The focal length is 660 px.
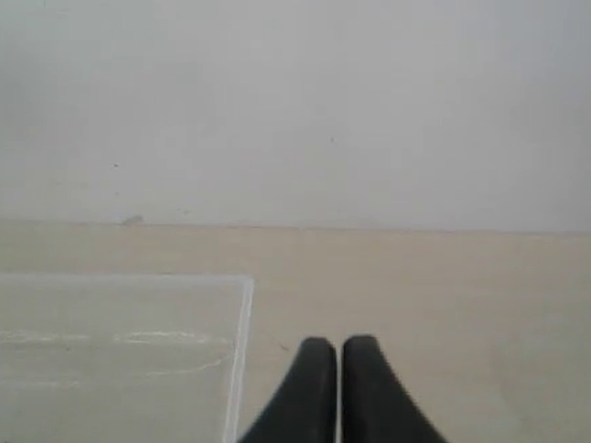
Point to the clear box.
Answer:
(238, 353)

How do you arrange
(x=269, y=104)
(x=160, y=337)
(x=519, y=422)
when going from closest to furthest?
(x=519, y=422) < (x=160, y=337) < (x=269, y=104)

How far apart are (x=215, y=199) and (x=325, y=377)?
589 millimetres

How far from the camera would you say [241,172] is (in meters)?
0.663

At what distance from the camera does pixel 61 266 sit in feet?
2.041

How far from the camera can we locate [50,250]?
0.651m

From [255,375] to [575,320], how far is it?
0.265 meters

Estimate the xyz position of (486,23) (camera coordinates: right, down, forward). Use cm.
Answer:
(16.9, -17.5, 57.3)

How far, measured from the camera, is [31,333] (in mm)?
527

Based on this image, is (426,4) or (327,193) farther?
(327,193)

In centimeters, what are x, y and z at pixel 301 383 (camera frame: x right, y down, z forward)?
(0.1, 2.4, 9.9)

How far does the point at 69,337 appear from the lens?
521 millimetres

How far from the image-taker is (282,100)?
623 millimetres

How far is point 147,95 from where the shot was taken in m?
0.635

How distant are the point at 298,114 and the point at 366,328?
22.1 cm

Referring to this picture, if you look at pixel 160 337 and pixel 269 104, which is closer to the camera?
pixel 160 337

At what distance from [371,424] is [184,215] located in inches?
24.34

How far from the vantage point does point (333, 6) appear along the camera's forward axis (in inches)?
22.76
